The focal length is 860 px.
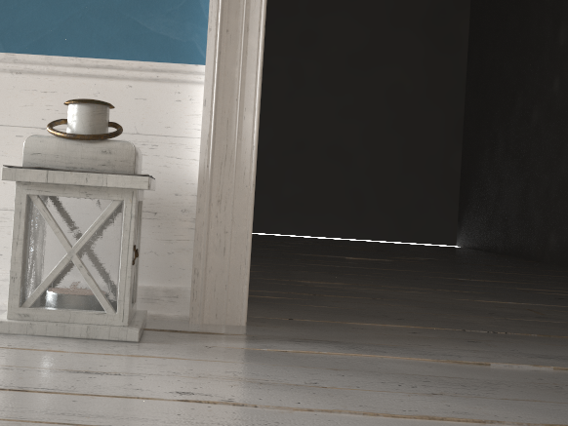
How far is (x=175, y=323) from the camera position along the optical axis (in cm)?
195

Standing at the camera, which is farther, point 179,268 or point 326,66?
point 326,66

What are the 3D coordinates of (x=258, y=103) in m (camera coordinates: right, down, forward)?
(-0.06, -0.25, 1.99)

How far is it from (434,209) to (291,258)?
386cm

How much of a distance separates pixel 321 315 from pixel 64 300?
2.67ft

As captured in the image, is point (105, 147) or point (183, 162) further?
point (183, 162)

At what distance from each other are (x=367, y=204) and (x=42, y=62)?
249 inches

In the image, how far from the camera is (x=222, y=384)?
1329mm

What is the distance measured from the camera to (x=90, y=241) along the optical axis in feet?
5.54

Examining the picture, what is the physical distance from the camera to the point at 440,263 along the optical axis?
16.8 ft

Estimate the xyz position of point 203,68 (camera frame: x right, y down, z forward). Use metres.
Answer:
(-0.19, -0.33, 1.98)

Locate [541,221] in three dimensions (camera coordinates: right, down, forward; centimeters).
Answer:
(177, 6, 617)

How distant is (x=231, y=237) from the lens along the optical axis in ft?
6.52

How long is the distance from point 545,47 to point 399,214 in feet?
7.73

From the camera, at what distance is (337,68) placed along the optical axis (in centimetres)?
808

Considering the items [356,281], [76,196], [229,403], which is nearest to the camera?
[229,403]

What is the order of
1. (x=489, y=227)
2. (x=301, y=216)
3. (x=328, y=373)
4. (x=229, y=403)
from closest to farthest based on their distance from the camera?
(x=229, y=403) < (x=328, y=373) < (x=489, y=227) < (x=301, y=216)

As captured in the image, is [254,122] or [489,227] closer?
[254,122]

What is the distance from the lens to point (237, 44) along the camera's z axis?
198 centimetres

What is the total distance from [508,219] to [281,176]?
7.11 ft

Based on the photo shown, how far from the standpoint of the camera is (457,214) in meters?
8.19

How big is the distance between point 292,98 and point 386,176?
1.14 metres

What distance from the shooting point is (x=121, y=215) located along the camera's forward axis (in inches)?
66.8
